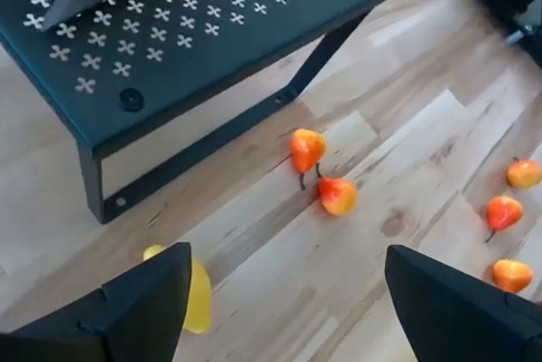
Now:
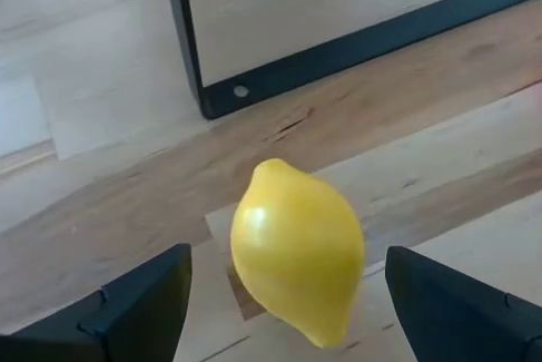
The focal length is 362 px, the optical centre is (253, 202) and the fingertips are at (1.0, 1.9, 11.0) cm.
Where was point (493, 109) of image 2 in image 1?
[263, 181]
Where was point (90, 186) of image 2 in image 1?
[36, 286]
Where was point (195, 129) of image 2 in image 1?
[97, 232]
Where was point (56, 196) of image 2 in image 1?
[12, 299]
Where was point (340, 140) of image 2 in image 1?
[186, 218]
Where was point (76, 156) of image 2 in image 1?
[20, 269]
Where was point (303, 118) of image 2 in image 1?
[162, 209]
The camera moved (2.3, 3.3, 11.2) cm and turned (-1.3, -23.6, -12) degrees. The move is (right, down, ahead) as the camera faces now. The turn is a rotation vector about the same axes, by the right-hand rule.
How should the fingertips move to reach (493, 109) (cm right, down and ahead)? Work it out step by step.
In image 1: (263, 181)
Lens distortion: small
With the camera's turn undone = (263, 181) rotated by (1.3, 23.6, 12) degrees = (428, 190)
Parallax in y = 190 - 109 = 81 px
Pixels from centre = 190 - 202 = -12 px
Depth = (focal length * move down - pixels from centre * move ahead) / parallax = (362 * 3.3 - (-12) * 11.2) / 81 = (1194.6 - (-134.4)) / 81 = 1329 / 81 = 16.4 cm
Right of the camera = (x - centre x) * depth / focal length = (493 - 253) * 16.4 / 362 = 10.9 cm
Down from the camera = (y - centre y) * depth / focal length = (109 - 202) * 16.4 / 362 = -4.2 cm
Offset = (right, down, depth) - fingertips = (10.9, -4.2, 16.4) - (1.0, 1.9, 11.0) = (9.9, -6.1, 5.4) cm
Is that point where the fingertips would close? no
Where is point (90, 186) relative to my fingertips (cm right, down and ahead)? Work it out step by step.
In image 1: (36, 286)
Lens distortion: small
With the camera's turn undone = (36, 286) rotated by (1.3, 23.6, 12) degrees = (196, 240)
Parallax in x = 196 - 90 = 106 px
Pixels from centre = 196 - 253 = -57 px
Depth = (focal length * move right - pixels from centre * move ahead) / parallax = (362 * 2.3 - (-57) * 11.2) / 106 = (832.6 - (-638.4)) / 106 = 1471 / 106 = 13.9 cm
Right of the camera = (x - centre x) * depth / focal length = (90 - 253) * 13.9 / 362 = -6.3 cm
Down from the camera = (y - centre y) * depth / focal length = (186 - 202) * 13.9 / 362 = -0.6 cm
Offset = (right, down, depth) - fingertips = (-6.3, -0.6, 13.9) - (1.0, 1.9, 11.0) = (-7.3, -2.5, 2.9) cm
Is that point where the fingertips would close? no
